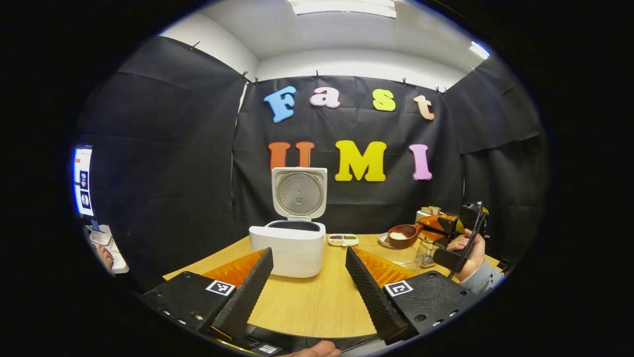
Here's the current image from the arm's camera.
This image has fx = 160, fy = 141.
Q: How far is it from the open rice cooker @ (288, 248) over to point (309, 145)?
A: The distance of the open rice cooker @ (288, 248) from point (309, 145) is about 795 millimetres.
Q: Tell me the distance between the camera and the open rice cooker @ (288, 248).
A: Along the camera's viewing axis, the open rice cooker @ (288, 248) is 374 millimetres out.
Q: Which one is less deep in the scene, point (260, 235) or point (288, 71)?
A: The nearer to the camera, of point (260, 235) and point (288, 71), is point (260, 235).
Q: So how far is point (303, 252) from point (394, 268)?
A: The estimated distance from point (394, 268) to point (303, 252) is 328 millimetres.
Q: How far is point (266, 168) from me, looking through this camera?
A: By my estimate, point (266, 168) is 1030 millimetres from the camera.
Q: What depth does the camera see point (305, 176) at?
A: The range from the camera to point (305, 176) is 610 millimetres.
